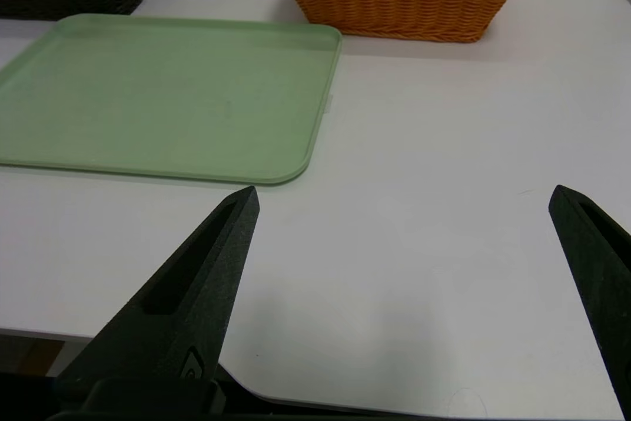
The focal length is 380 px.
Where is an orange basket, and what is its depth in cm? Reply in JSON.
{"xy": [412, 19], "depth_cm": 46.1}
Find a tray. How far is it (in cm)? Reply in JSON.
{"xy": [153, 96], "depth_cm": 41.4}
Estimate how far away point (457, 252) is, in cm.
29.9
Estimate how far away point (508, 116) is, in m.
0.399
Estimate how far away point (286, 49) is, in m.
0.471
